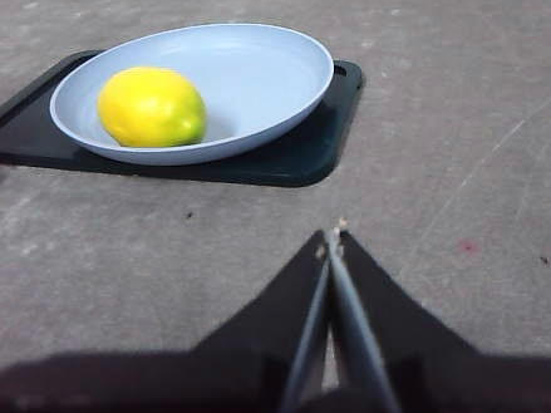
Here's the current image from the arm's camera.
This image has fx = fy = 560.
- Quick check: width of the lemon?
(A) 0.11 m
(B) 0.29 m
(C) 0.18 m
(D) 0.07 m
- D
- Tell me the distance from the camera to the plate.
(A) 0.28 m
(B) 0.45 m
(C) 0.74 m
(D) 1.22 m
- B
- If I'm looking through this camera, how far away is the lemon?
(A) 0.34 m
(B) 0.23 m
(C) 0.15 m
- A
